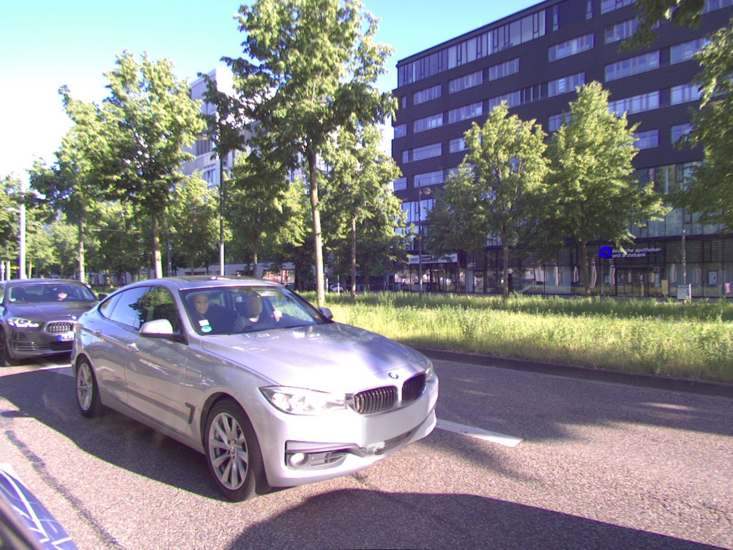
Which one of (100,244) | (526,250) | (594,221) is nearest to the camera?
(594,221)

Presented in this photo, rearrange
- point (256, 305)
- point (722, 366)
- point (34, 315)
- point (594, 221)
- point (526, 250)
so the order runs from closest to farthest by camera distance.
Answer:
point (256, 305) < point (722, 366) < point (34, 315) < point (594, 221) < point (526, 250)

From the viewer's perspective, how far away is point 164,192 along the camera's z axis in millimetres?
18728

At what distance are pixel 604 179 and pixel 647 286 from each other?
18.2m

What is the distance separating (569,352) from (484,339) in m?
1.48

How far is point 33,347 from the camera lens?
8081 millimetres

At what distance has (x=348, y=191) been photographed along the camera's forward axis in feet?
86.6

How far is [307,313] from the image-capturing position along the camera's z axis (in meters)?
4.81

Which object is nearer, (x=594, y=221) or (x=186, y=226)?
(x=594, y=221)

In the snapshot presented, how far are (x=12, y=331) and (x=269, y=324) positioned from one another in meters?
5.81

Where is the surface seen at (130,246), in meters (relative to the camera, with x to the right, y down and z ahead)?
(-27.63, -3.27, 54.93)

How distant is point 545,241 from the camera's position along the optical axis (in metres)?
28.4

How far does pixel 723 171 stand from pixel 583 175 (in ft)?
38.4

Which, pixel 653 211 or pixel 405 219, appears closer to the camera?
pixel 653 211

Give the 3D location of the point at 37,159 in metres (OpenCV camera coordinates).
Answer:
(-17.24, -5.87, 24.76)

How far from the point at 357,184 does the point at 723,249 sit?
30.1 m

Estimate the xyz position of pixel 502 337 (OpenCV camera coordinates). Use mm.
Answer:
(2423, 1082, 8021)

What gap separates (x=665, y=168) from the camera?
37.4 meters

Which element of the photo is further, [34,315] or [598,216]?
[598,216]

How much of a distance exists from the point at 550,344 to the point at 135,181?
1639 centimetres

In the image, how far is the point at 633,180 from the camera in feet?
89.7

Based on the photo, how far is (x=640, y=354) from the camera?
6.46m

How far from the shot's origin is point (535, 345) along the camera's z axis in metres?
7.48
